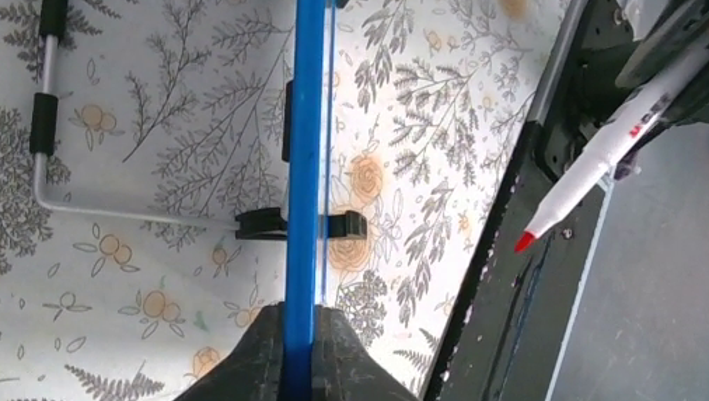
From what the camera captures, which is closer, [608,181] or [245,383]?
[245,383]

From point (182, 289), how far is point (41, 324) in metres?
0.069

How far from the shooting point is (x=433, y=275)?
42.0cm

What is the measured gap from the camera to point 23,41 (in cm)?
26.1

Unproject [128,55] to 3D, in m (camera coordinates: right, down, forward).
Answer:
(-0.110, -0.070, 0.291)

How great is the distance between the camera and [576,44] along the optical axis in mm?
544

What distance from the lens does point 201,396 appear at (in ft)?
0.278

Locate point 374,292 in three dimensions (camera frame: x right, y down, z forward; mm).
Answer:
(12, 59, 384)

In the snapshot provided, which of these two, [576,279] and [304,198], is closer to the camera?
[304,198]

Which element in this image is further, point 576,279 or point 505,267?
point 576,279

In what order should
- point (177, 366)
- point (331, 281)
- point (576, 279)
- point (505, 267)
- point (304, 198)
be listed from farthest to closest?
point (576, 279) → point (505, 267) → point (331, 281) → point (177, 366) → point (304, 198)

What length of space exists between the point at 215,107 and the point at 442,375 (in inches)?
9.55

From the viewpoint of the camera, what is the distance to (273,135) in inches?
13.50

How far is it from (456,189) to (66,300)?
0.906ft

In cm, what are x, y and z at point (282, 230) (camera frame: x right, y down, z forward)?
(-3.9, 1.7, 32.4)

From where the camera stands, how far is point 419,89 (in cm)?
42.4

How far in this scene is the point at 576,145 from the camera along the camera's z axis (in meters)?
0.526

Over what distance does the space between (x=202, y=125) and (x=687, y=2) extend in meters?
0.221

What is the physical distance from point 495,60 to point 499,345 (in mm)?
219

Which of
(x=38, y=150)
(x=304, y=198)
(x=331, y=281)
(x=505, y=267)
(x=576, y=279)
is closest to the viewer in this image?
(x=304, y=198)

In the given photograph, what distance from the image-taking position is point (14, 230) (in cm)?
25.1

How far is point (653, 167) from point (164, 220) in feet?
1.730

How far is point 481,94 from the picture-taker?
46.8 centimetres
